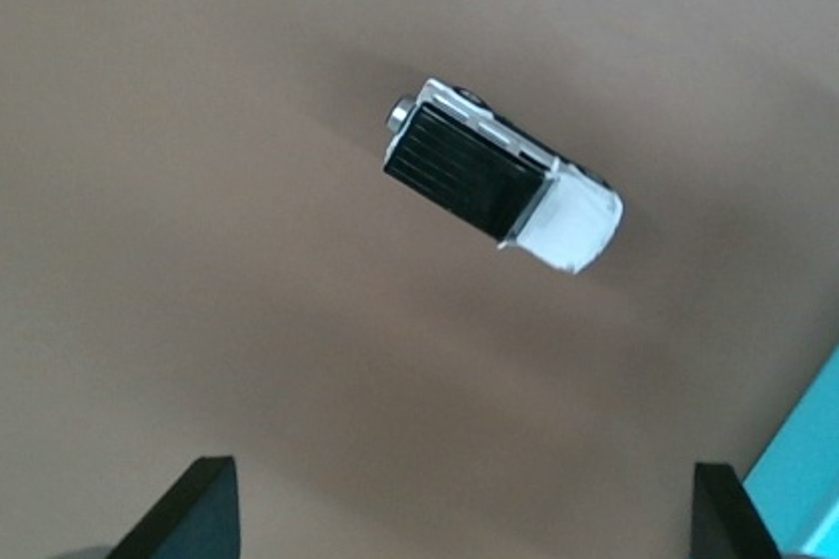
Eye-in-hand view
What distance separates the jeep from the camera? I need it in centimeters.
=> 37.5 centimeters
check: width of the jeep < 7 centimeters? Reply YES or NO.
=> YES
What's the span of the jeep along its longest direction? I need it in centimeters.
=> 12.7 centimeters
